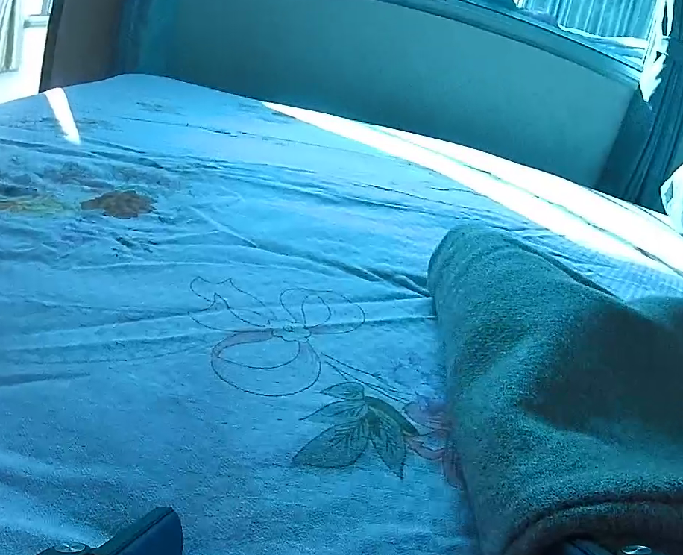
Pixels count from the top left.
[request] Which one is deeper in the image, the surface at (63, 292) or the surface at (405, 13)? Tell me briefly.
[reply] The more distant is the surface at (405, 13).
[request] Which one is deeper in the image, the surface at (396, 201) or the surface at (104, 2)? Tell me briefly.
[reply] The more distant is the surface at (104, 2).
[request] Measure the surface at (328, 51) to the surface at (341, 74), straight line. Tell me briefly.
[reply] Straight line: 0.3 feet.
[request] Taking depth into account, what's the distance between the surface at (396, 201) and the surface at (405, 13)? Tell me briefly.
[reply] Straight line: 4.5 feet.
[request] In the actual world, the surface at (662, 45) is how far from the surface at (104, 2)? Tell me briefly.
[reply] Roughly 6.1 feet in a straight line.
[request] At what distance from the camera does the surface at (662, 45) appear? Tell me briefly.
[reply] Approximately 5.4 feet.
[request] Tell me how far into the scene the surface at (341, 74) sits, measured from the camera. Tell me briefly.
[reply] Its depth is about 5.6 feet.
